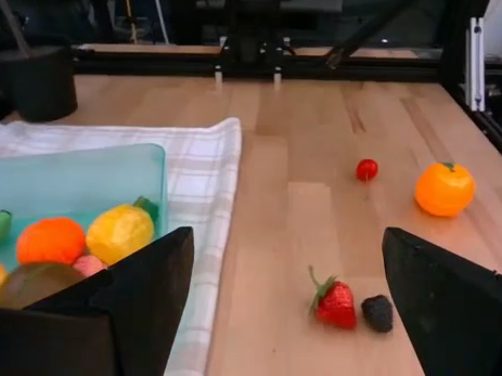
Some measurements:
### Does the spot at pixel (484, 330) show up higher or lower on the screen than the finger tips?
Lower

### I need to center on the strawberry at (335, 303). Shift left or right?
Right

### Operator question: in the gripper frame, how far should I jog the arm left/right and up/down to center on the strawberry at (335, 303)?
4.7 centimeters right and 11.6 centimeters down

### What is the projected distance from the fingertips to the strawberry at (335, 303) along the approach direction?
11.7 centimeters

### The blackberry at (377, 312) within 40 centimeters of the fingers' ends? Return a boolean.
True

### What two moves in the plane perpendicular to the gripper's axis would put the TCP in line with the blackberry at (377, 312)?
8.0 centimeters right and 12.5 centimeters down

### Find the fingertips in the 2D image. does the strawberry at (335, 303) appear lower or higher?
Lower

